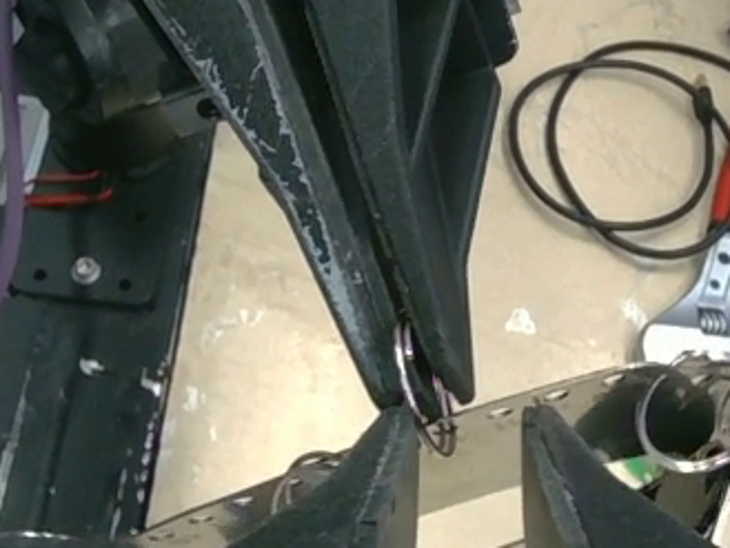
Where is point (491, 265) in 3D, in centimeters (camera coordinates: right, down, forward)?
(7.3, -0.5, 54.8)

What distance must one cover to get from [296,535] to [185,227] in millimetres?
447

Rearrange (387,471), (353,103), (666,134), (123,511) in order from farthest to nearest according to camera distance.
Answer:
(666,134) > (123,511) > (353,103) > (387,471)

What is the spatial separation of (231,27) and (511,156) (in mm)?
450

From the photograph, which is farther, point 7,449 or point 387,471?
point 7,449

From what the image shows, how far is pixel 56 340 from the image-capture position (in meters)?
0.489

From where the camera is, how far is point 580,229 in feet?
1.859

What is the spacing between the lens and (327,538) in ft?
0.292

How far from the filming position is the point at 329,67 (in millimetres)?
149

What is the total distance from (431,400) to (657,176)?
47.8 centimetres

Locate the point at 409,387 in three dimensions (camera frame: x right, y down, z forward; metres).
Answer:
(0.008, 0.018, 0.155)

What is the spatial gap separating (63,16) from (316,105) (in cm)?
29.1

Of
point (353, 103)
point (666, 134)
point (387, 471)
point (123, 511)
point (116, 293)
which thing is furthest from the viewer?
point (666, 134)

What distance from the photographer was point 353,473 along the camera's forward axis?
0.109 metres

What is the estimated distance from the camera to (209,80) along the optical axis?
152 mm

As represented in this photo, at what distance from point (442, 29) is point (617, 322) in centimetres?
39.3

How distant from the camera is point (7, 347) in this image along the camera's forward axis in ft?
1.588

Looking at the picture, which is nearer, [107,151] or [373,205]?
[373,205]

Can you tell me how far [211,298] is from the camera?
0.517 m

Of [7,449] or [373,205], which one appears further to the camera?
[7,449]

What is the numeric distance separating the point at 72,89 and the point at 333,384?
19.1cm

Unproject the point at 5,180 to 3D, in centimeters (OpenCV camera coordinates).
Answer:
(-18.4, -4.9, 52.3)

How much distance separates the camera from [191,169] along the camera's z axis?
54.1 cm
